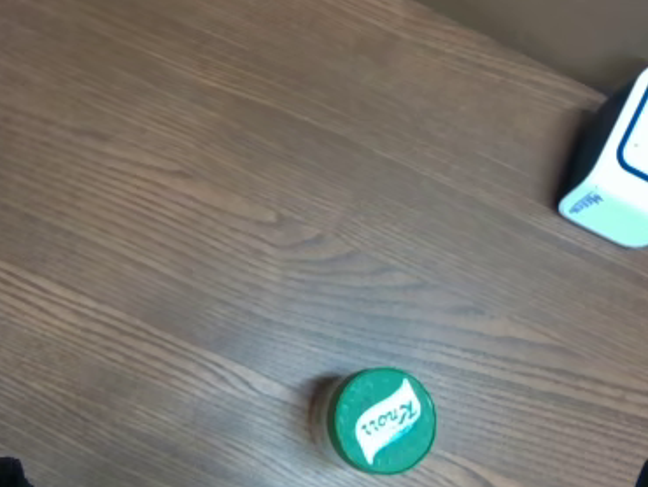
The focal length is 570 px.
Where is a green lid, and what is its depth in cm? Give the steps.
Location: (380, 412)
Edges: (328, 421), (435, 421)
Apparent size = 435 − 328 = 107 px
Actual size ≈ 6.7 cm
Distance = focal length × actual size ÷ apparent size = 570 × 6.7 ÷ 107 = 35.7 cm
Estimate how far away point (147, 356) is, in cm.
41.4
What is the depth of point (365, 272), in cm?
45.9
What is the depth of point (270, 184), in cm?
46.2
